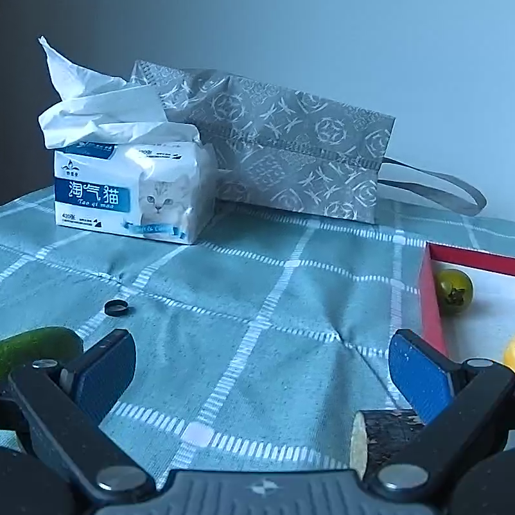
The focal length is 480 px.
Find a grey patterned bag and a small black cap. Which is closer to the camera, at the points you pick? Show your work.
Grey patterned bag: at (294, 153), depth ≈ 50.9 cm
Small black cap: at (118, 305), depth ≈ 29.5 cm
Compare the depths: 29.5 < 50.9
Closer: small black cap
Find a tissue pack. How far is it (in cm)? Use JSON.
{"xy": [133, 193], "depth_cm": 38.7}
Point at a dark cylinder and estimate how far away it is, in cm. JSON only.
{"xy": [381, 435], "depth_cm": 17.1}
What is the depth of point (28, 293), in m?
0.291
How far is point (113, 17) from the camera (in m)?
0.816
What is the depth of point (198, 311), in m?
0.304
